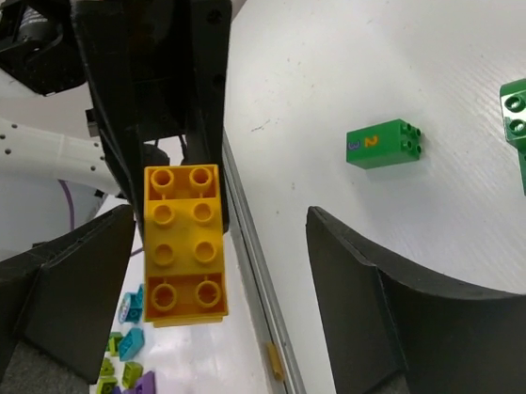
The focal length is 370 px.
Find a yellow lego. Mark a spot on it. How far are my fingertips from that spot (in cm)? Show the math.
Where the fingertips would meet: pixel (218, 213), depth ~ 14.9 cm
Yellow lego: pixel (184, 244), depth ~ 14.4 cm
Ahead = object depth - fingertip depth = 14.4 - 14.9 = -0.5 cm
Right of the fingertips ~ -1.3 cm
Down from the fingertips ~ 1.2 cm
Straight-line distance = sqrt(ahead**2 + right**2 + down**2) = sqrt((-0.5)**2 + (-1.3)**2 + 1.2**2) = 1.8 cm
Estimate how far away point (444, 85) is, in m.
0.333
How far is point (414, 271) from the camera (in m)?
0.082
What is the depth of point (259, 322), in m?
0.447
